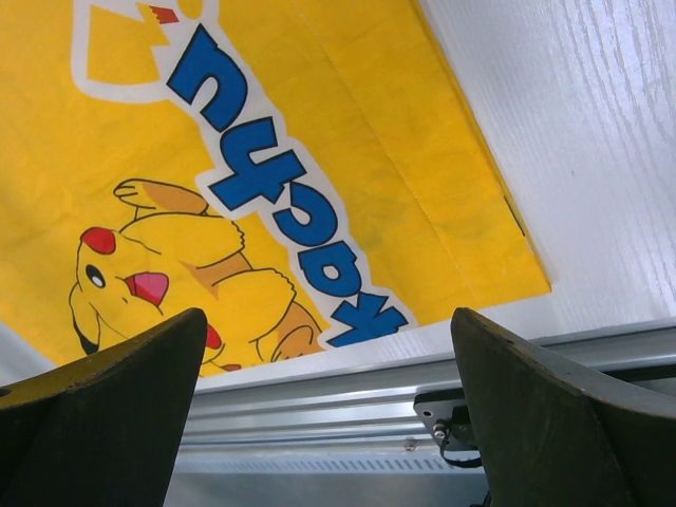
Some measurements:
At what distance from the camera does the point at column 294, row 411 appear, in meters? Around 0.417 m
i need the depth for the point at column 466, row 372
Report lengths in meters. Around 0.134 m
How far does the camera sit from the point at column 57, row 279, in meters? Around 0.392 m
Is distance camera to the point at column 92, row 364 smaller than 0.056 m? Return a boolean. False
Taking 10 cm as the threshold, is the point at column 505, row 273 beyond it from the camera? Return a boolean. True
